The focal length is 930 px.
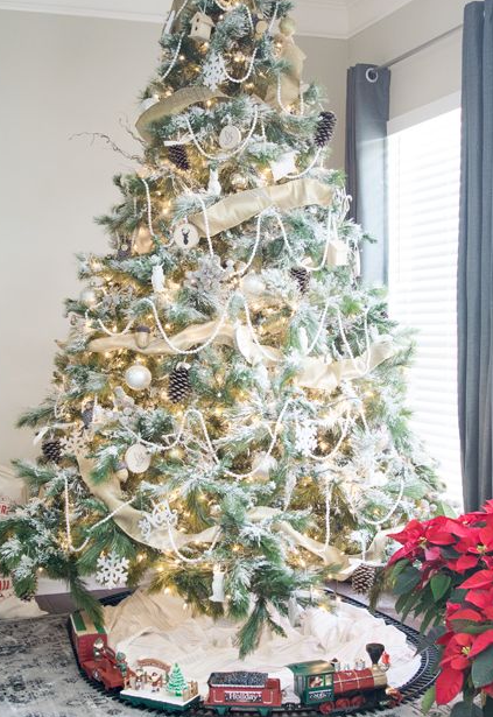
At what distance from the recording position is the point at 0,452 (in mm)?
4083

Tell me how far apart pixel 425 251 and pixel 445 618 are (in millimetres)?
2301

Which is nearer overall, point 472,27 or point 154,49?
point 472,27

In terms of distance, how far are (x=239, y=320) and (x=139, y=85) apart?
70.4 inches

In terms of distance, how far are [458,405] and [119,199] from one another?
180 centimetres

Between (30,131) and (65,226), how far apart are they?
447 millimetres

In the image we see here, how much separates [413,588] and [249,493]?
2.29ft

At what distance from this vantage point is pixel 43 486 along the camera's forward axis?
10.5 feet

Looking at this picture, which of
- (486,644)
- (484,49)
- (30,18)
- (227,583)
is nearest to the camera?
(486,644)

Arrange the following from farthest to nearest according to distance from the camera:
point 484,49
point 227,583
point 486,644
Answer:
point 484,49 → point 227,583 → point 486,644

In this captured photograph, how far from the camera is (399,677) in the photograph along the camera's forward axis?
2917mm

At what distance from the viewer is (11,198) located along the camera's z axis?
408cm

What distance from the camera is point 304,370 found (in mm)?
2899

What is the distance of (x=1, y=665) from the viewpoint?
312cm

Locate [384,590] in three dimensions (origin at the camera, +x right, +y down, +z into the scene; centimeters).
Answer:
(41, 70, 283)

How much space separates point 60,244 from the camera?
4.15 metres

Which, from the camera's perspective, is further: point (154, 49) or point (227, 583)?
point (154, 49)

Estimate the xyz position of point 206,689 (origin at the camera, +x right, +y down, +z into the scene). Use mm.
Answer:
(-116, 968, 2756)

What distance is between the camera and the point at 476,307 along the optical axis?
10.9ft

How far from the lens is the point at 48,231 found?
413cm

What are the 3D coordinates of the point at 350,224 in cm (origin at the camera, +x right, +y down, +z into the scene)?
(35, -45, 313)

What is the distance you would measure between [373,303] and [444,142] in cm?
119

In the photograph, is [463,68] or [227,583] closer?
[227,583]
